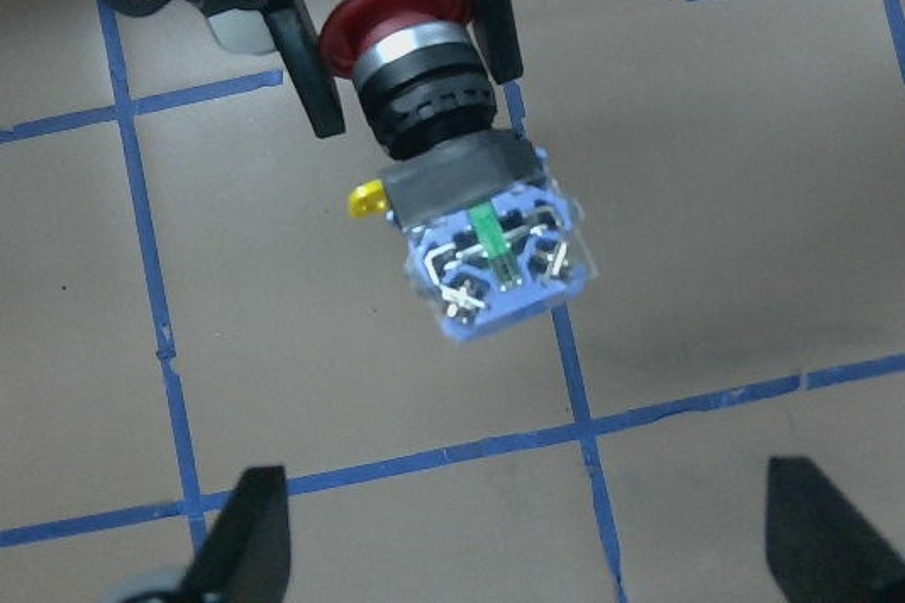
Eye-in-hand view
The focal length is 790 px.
1. Move the end effector until it points at the red cap @ 402,0 — how far in each direction, sideways and vertical, in millimetres?
Just 27 mm to the left and 100 mm up.
2. Would moving the gripper 20 mm in its pointing direction leave it still before the red cap @ 402,0? Return a boolean.
true
